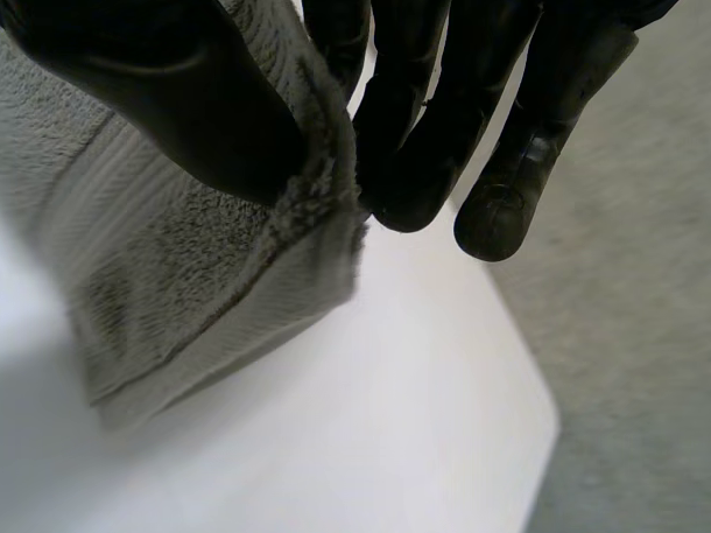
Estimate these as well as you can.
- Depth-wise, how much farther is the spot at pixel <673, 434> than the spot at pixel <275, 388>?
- 11.4 in
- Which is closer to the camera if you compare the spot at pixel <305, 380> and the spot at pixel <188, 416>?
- the spot at pixel <188, 416>
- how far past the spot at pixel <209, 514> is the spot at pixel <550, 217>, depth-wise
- 14.7 in
